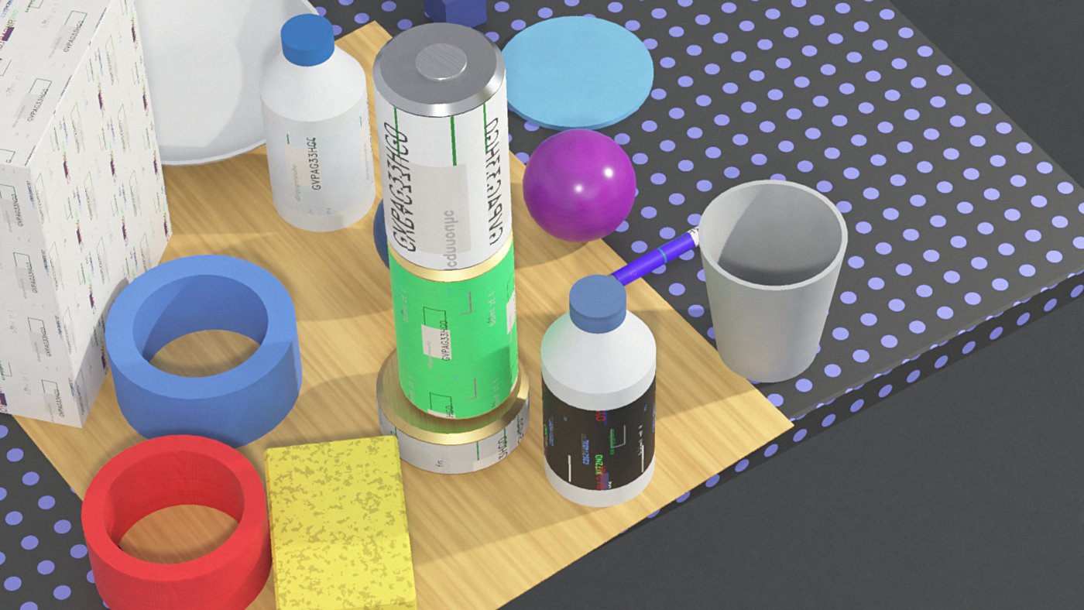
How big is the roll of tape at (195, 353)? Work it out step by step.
True size ≈ 10.5 cm
Opposite edges: (110, 364), (298, 341)
Size in pixels = √((298 - 110)² + (364 - 341)²) = 189 px
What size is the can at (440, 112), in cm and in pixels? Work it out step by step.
True size ≈ 13.2 cm
Opposite edges: (436, 22), (447, 270)
Size in pixels = √((447 - 436)² + (270 - 22)²) = 248 px
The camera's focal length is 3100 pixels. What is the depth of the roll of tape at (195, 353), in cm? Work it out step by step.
Distance from the camera = focal length · true size / size in pixels = 3100 · 10.5 / 189 = 172.2 cm
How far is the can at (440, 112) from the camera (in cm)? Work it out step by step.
Distance from the camera = focal length · true size / size in pixels = 3100 · 13.2 / 248 = 165.0 cm
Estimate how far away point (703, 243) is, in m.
1.706
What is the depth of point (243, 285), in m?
1.755
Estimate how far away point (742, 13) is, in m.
1.961
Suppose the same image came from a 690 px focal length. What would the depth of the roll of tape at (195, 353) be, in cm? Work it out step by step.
Distance from the camera = focal length · true size / size in pixels = 690 · 10.5 / 189 = 38.3 cm
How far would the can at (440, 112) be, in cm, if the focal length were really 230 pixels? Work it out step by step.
Distance from the camera = focal length · true size / size in pixels = 230 · 13.2 / 248 = 12.2 cm
